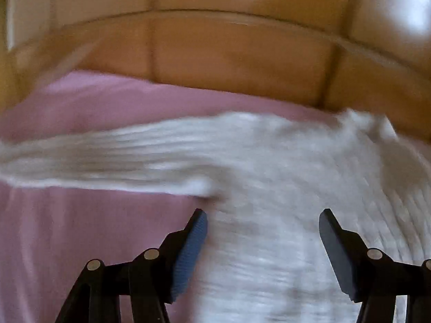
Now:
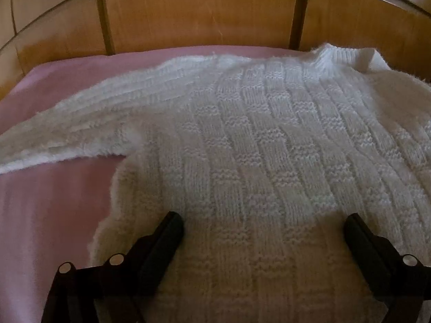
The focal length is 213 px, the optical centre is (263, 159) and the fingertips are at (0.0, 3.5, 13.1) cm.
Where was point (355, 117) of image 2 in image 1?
[366, 181]
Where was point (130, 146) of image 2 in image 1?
[210, 194]
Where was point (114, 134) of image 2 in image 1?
[193, 181]
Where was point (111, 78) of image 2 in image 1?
[174, 118]
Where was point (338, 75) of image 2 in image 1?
[355, 144]
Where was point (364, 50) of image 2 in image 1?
[378, 119]
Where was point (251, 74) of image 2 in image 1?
[295, 138]
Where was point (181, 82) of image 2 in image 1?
[241, 140]
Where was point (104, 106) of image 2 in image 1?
[176, 149]
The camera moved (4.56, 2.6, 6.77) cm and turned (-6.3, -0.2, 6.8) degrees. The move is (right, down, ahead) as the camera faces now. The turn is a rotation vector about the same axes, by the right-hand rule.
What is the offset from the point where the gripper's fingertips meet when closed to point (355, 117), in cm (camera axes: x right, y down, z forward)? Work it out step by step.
In image 1: (366, 181)
Lens distortion: too large to triangulate
Estimated depth: about 16.5 cm
Right of the camera: about 7.7 cm
Down from the camera: about -3.5 cm
From the fingertips = (right, down, depth) - fingertips = (7.7, -3.5, 16.5) - (0.0, 3.5, 13.1) = (7.7, -7.0, 3.4) cm
Is that point where the fingertips would close? no
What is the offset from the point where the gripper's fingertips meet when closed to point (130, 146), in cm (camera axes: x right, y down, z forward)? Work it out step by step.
In image 1: (210, 194)
Lens distortion: too large to triangulate
Estimated depth: about 13.8 cm
Right of the camera: about -10.1 cm
Down from the camera: about -1.0 cm
From the fingertips = (right, down, depth) - fingertips = (-10.1, -1.0, 13.8) - (0.0, 3.5, 13.1) = (-10.1, -4.5, 0.7) cm
Is that point where the fingertips would close? no
